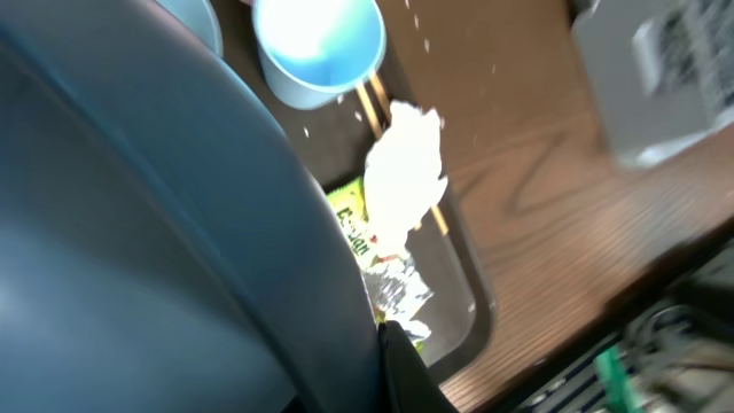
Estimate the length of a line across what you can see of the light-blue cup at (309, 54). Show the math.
Real size ≈ 7.3 cm
Edges: (259, 54), (383, 54)
Size in pixels = 383 - 259 = 124 px
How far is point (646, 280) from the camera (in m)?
0.428
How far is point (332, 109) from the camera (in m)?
0.303
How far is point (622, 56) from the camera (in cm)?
36.0
